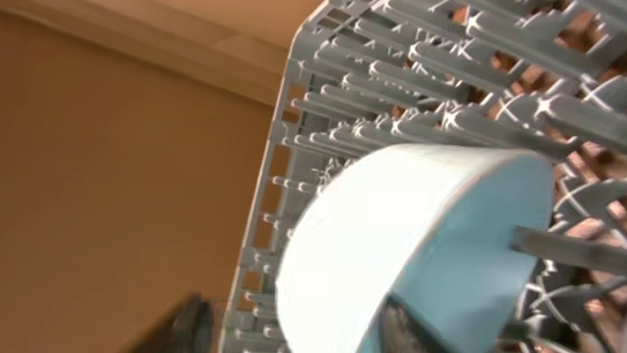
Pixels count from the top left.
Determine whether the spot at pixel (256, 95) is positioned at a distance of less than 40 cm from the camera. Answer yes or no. No
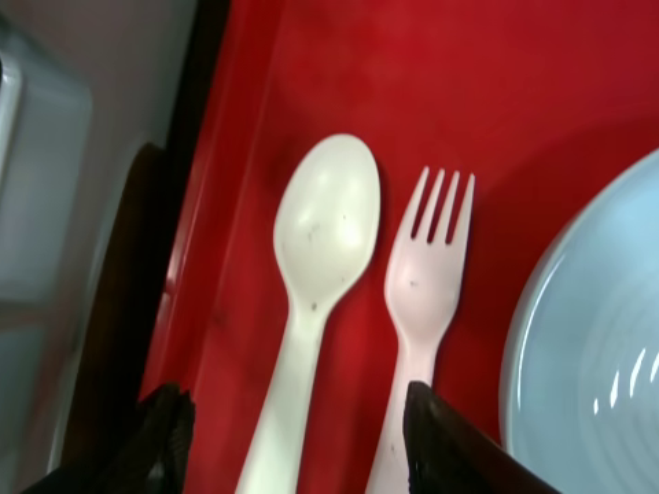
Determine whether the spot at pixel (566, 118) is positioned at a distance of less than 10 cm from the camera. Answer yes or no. No
